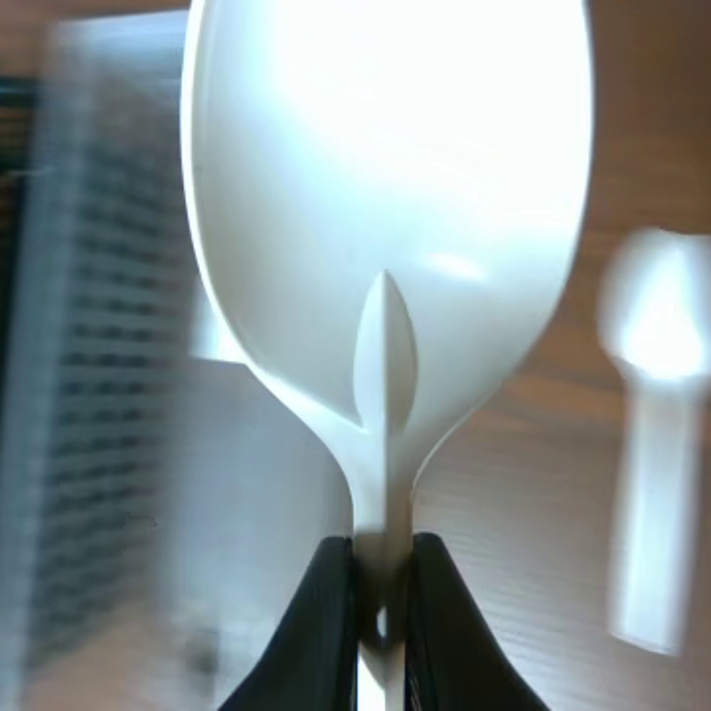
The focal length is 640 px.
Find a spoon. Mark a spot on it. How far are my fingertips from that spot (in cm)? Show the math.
Where the fingertips would meet: pixel (368, 587), depth ~ 9.5 cm
Spoon: pixel (672, 303), depth ~ 26.0 cm
Forward = object depth - fingertip depth = 26.0 - 9.5 = 16.5 cm
Right of the fingertips ~ 12.4 cm
Down from the fingertips ~ -5.5 cm
Straight-line distance = sqrt(forward**2 + right**2 + down**2) = sqrt(16.5**2 + 12.4**2 + (-5.5)**2) = 21.4 cm
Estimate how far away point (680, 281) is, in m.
0.260
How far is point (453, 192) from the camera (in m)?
0.112
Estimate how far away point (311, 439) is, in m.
0.310
